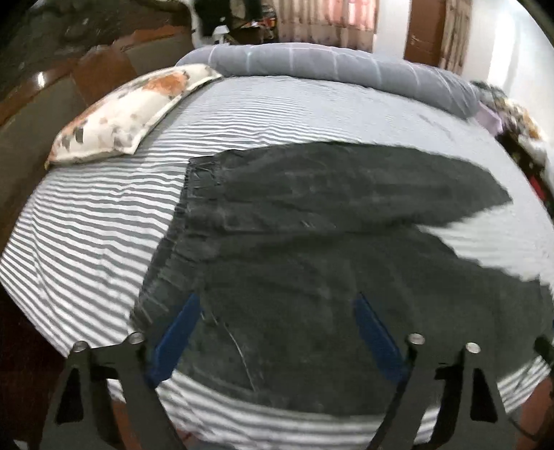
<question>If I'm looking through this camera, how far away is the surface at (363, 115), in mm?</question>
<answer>541</answer>
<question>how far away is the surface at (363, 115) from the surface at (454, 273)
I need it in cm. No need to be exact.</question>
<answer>49</answer>
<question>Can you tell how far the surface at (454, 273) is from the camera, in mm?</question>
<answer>240</answer>
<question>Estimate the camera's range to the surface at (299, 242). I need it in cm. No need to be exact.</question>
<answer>26</answer>
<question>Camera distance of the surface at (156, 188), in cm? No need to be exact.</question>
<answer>33</answer>
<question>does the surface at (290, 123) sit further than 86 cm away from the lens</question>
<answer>no</answer>
